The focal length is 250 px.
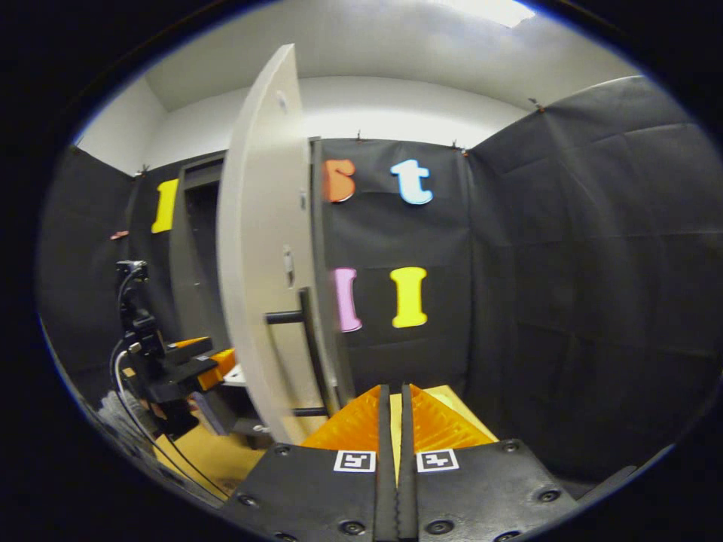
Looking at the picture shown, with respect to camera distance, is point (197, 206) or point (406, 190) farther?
point (406, 190)

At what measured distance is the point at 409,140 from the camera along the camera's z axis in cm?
114.6

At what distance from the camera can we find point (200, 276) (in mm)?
560

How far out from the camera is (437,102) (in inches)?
47.39

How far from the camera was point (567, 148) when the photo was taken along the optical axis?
508 mm

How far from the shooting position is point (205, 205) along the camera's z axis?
590mm

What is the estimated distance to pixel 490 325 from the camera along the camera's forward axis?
1009mm

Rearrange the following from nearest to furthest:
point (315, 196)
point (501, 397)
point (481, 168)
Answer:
point (315, 196), point (501, 397), point (481, 168)

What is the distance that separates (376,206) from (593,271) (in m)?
0.939

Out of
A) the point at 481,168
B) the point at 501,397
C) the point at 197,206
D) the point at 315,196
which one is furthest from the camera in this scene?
the point at 481,168

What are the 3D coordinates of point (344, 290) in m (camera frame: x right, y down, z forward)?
(-0.075, 0.098, 1.045)

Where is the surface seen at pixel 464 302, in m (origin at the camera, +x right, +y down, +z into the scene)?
(0.517, 0.180, 1.130)

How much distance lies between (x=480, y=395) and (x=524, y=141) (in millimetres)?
1450

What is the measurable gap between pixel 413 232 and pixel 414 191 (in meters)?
0.236

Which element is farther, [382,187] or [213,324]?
[382,187]

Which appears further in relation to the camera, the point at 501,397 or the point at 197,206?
the point at 501,397

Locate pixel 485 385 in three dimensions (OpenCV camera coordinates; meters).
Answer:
(0.626, 0.686, 1.002)

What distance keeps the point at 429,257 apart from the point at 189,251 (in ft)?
3.220

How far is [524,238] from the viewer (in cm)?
80.1

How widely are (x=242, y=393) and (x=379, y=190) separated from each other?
3.608 feet

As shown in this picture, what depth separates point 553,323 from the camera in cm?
65.6

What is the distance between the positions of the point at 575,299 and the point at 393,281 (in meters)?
0.770

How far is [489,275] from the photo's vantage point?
102.3 centimetres
